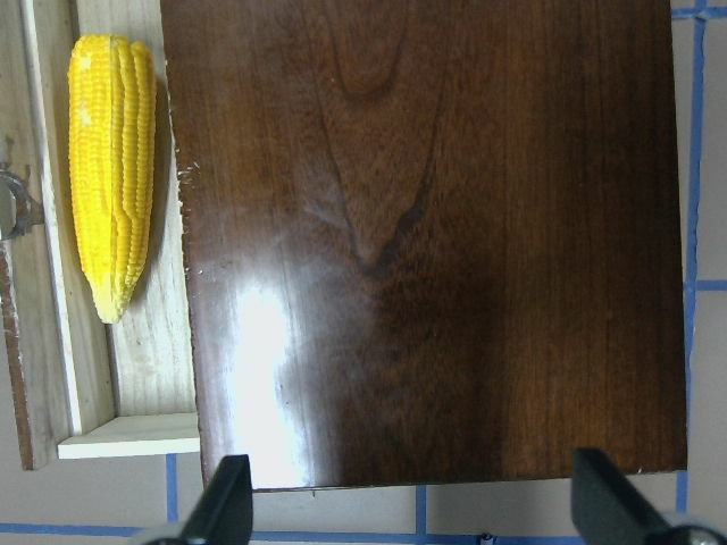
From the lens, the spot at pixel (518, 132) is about 27 cm away.
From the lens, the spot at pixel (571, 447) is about 28 cm away.
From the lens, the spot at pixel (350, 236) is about 28 cm away.
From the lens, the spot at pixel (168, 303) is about 38 cm away.
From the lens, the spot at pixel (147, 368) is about 38 cm away.
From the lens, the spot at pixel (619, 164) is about 27 cm away.
